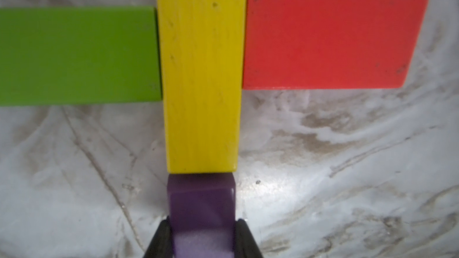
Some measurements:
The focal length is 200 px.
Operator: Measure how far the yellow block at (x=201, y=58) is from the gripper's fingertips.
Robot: 7.5 cm
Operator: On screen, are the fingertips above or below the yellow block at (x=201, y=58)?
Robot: below
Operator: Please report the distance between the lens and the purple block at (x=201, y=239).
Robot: 8.9 cm
